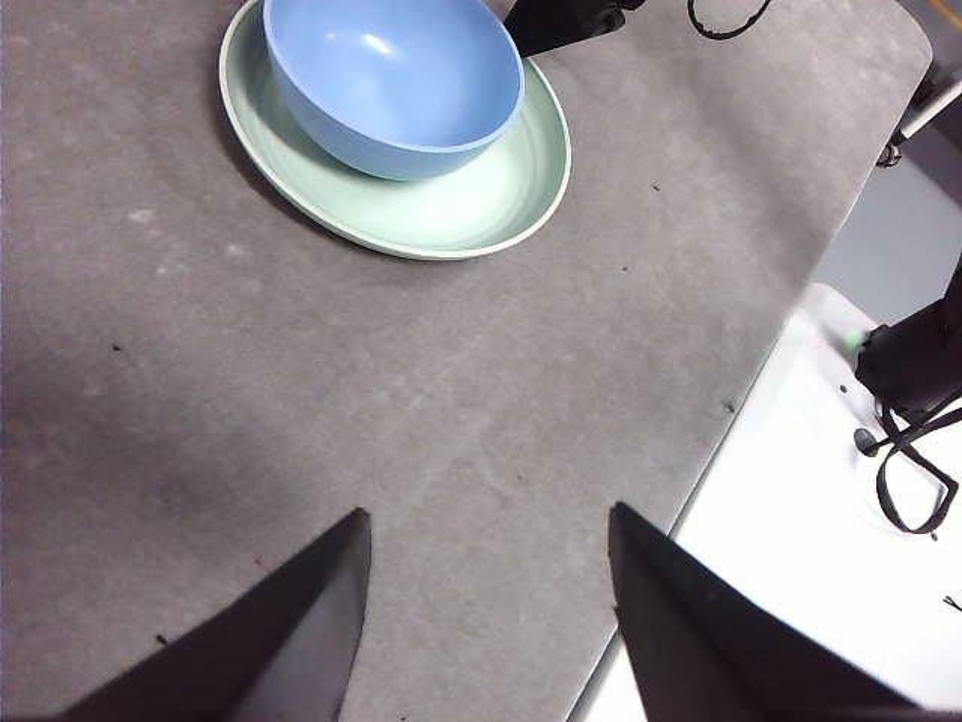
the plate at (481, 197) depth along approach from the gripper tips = 31 centimetres
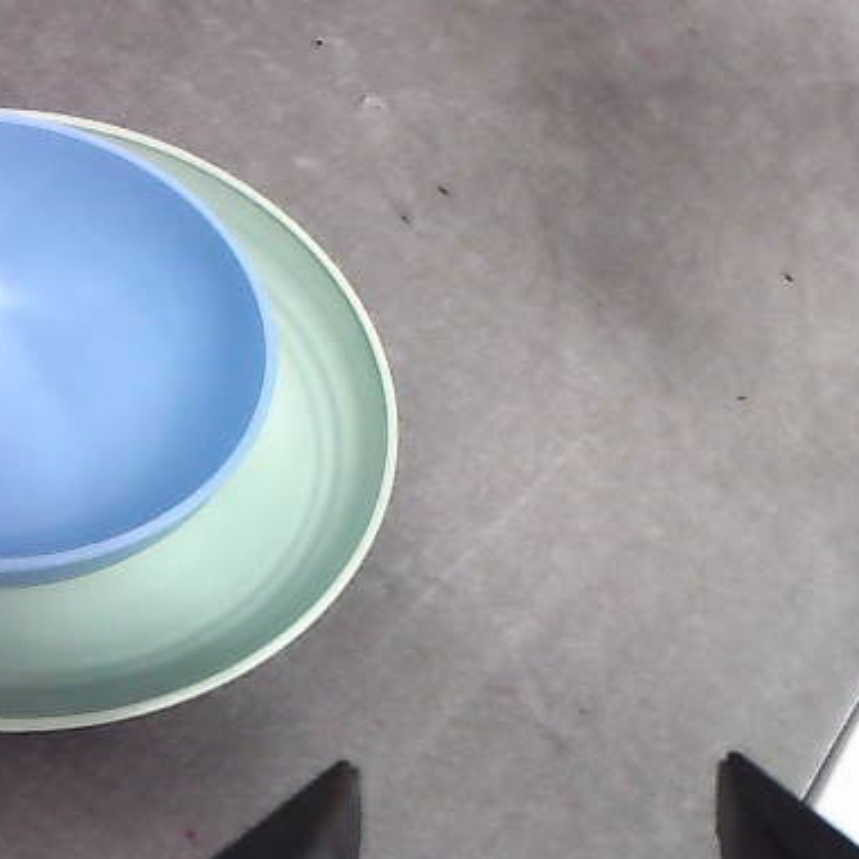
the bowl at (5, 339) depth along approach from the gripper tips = 18 centimetres
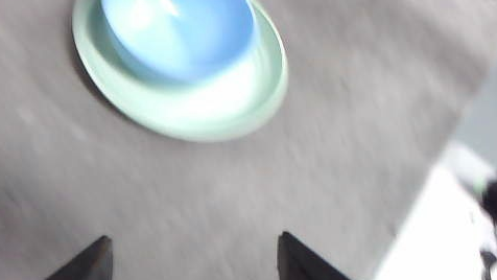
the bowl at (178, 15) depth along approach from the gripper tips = 38 centimetres
